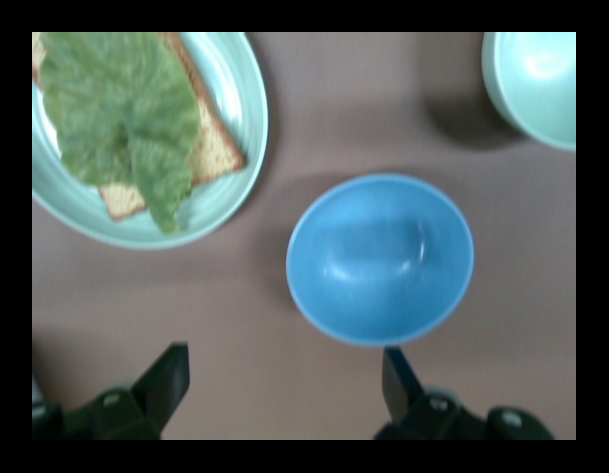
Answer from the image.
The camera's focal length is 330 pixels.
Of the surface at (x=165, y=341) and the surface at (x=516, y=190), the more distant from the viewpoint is the surface at (x=165, y=341).
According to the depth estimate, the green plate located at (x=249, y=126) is 250mm from the camera.
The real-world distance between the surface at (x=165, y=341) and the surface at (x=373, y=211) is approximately 241mm.
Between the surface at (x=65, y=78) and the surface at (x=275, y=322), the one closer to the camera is the surface at (x=65, y=78).
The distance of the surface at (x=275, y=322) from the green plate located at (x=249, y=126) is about 182mm.
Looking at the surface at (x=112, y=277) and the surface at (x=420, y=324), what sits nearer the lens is the surface at (x=420, y=324).
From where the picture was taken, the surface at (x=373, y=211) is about 275mm away.
